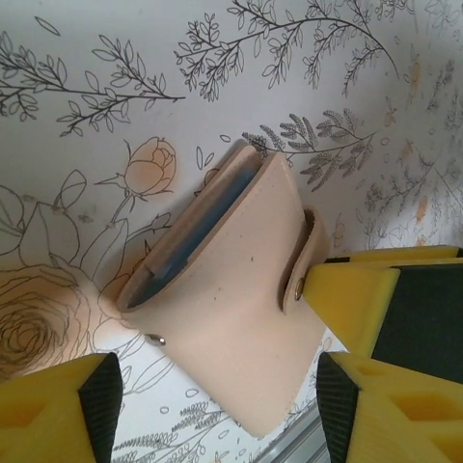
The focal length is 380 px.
* **range to the snap stud at pixel x=155, y=338 from gripper tips:** 29 mm
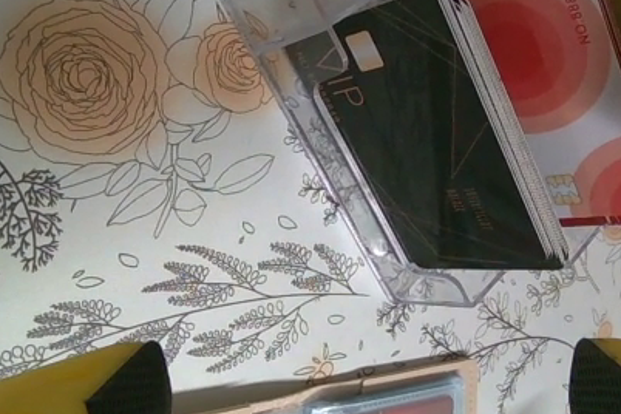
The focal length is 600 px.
* **range to the red card at pixel x=569, y=85 from gripper tips:** 105 mm
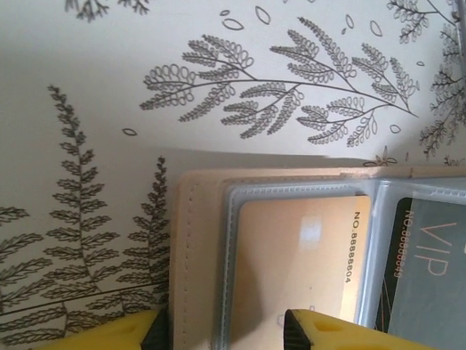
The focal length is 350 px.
* **range to the card holder at pixel x=195, y=279 from gripper tips:** 17 mm
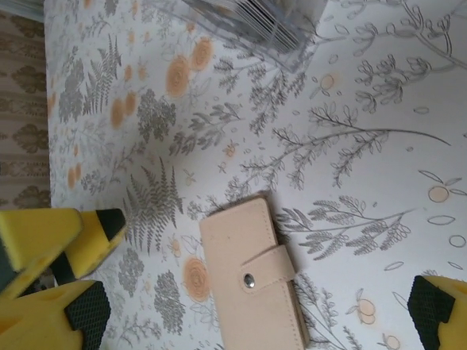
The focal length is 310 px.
* **range to the card holder at pixel x=252, y=290 from gripper tips:** 122 mm
